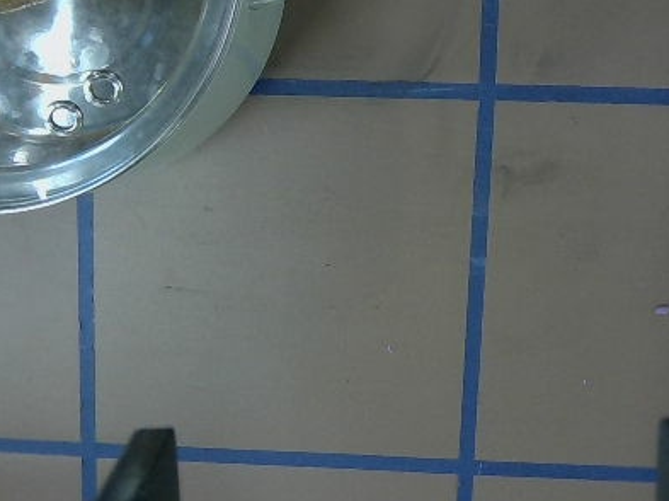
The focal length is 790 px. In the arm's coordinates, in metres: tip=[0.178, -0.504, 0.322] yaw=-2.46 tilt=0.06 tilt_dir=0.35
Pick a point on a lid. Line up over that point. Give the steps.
Lid: pixel (62, 62)
Spot straight below the gripper: (402, 204)
Offset right in the picture ≈ -0.182 m
Offset up in the picture ≈ 0.088 m
Picture right, in the arm's axes = (cos(yaw), sin(yaw)) = (cos(-2.46), sin(-2.46)) = (-0.777, -0.630)
Picture up, in the arm's axes = (-sin(yaw), cos(yaw)) = (0.630, -0.777)
Move = offset right × picture right + offset up × picture up = -0.182 × (-0.777, -0.630) + 0.088 × (0.630, -0.777) = (0.197, 0.046) m
New position = tip + move = (0.178, -0.504) + (0.197, 0.046) = (0.375, -0.458) m
Length of the move = √(0.197² + 0.046²) = 0.202 m
Lined up before moving (within 0.02 m)? 0.202 ≥ 0.02, so no
